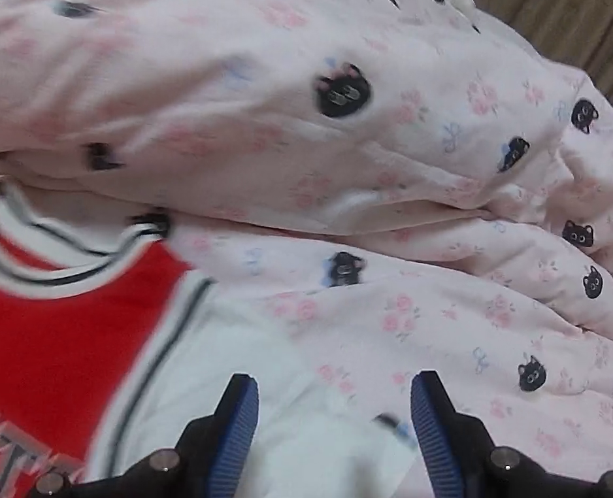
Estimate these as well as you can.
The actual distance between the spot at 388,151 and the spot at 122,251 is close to 17 cm.
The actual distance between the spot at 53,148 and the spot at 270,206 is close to 14 cm.
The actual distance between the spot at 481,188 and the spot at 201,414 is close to 22 cm.
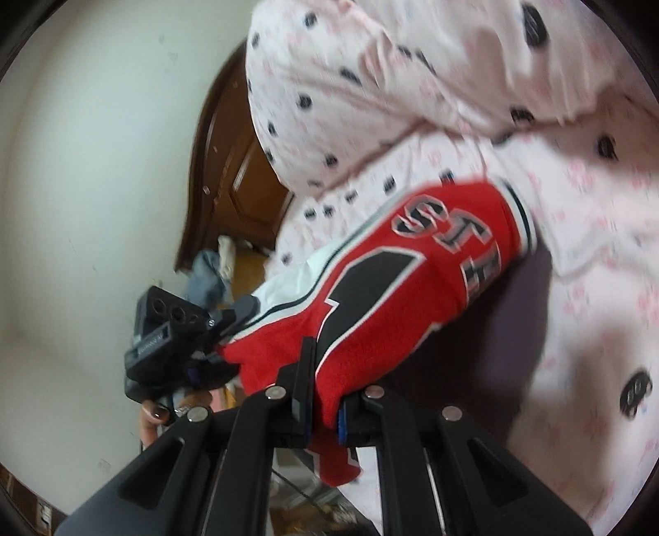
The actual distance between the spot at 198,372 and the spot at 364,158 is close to 41 cm.
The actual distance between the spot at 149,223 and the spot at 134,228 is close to 10 cm.
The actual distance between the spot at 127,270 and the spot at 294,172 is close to 130 cm.
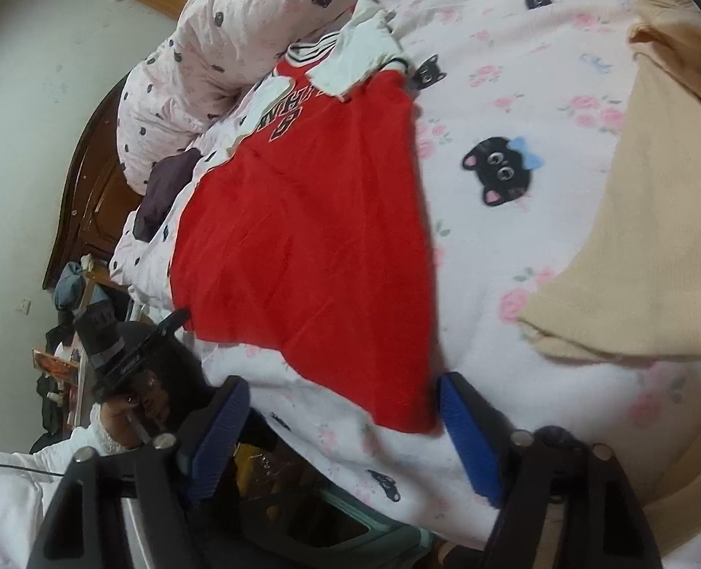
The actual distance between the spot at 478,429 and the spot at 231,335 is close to 21 cm.
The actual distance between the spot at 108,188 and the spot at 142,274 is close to 118 cm.
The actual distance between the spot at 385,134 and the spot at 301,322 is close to 12 cm.
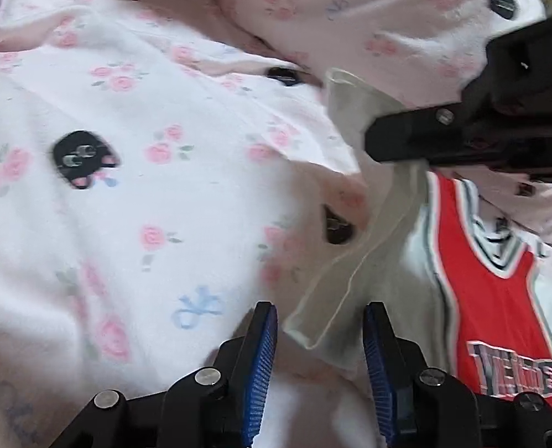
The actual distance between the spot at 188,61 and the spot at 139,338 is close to 17 cm.
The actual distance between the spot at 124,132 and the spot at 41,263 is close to 8 cm.
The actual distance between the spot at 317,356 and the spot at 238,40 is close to 24 cm.
